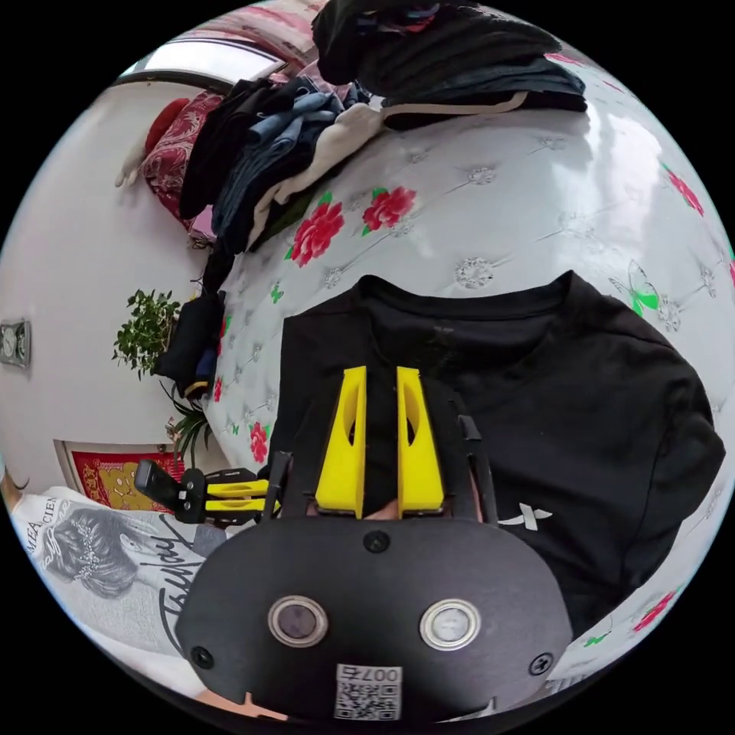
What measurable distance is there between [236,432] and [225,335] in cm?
39.7

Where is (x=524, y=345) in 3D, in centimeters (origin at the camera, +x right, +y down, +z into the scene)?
(14.0, -2.9, 16.4)

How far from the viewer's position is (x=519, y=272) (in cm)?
17.8

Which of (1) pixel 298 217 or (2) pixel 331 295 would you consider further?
(1) pixel 298 217

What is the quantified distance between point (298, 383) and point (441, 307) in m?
0.25

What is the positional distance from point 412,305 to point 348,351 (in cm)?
10.5

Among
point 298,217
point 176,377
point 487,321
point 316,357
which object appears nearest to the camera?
point 487,321

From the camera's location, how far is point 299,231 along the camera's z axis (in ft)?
1.50

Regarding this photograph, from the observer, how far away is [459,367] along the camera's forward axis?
20.3 centimetres

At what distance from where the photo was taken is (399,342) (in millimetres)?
241

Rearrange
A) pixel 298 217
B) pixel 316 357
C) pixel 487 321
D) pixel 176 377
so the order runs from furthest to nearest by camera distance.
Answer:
pixel 176 377 > pixel 298 217 > pixel 316 357 > pixel 487 321

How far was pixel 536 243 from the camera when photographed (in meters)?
0.16

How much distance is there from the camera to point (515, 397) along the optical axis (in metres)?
0.17

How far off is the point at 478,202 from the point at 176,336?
109.1 cm

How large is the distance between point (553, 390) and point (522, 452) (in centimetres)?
6.0

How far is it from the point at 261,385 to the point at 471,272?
1.578 feet

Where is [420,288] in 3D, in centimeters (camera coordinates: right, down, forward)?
(6.4, -11.0, 25.0)

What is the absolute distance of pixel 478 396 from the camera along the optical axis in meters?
0.19

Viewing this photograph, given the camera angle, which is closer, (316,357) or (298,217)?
(316,357)

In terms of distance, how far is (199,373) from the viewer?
699 millimetres

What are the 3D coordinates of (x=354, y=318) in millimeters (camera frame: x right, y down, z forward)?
(-20, -83, 296)

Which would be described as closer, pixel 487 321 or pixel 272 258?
pixel 487 321

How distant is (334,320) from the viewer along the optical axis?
32.0cm
